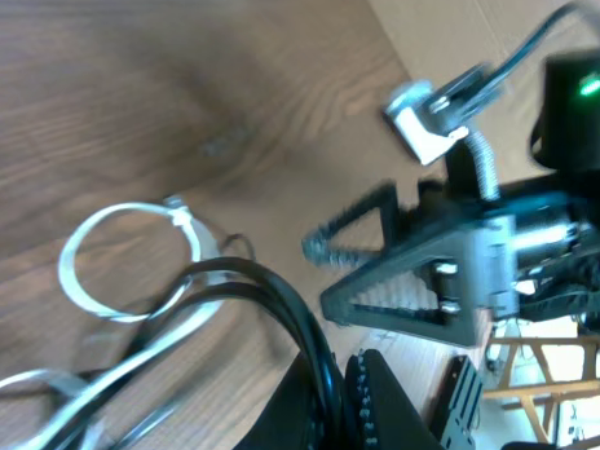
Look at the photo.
What distance separates the point at (x=216, y=357) from the camera? Use metres. Answer in JSON.
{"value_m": 0.371}

Length of the straight line joining the point at (x=303, y=295) and the point at (x=358, y=151)? Use metres. Answer in JSON.
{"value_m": 0.256}

Depth check: is the point at (x=197, y=435) in front of the point at (x=589, y=420) from the camera's point of view? Answer in JSON.
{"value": true}

With the point at (x=303, y=295) as zero, what's the depth of the point at (x=358, y=151)? Use metres. Answer in JSON.
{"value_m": 0.158}

